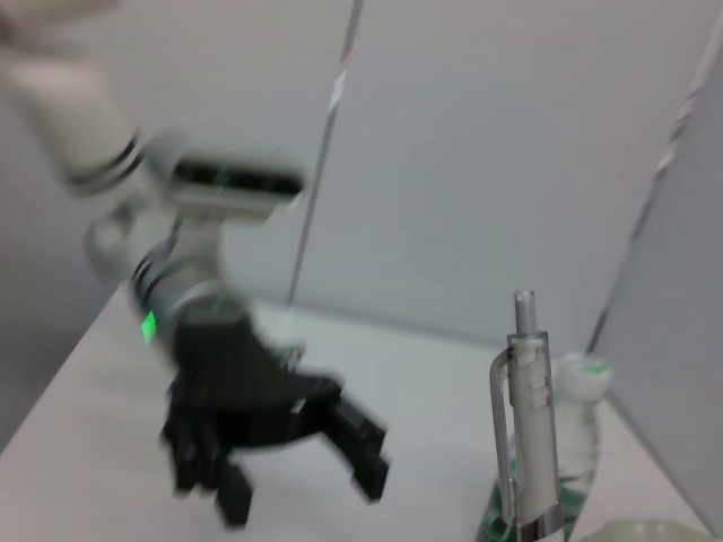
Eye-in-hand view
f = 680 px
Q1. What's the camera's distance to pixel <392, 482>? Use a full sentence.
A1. The scene depth at pixel <392, 482> is 56.6 cm.

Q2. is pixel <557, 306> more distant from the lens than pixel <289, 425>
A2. Yes.

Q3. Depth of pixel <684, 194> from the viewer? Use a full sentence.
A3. Pixel <684, 194> appears at a camera distance of 77.9 cm.

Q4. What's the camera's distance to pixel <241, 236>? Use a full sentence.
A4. The picture puts pixel <241, 236> at a depth of 83.6 cm.

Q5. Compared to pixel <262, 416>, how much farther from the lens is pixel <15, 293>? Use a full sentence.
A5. Along the depth axis, pixel <15, 293> lies beyond pixel <262, 416> by 48.6 cm.

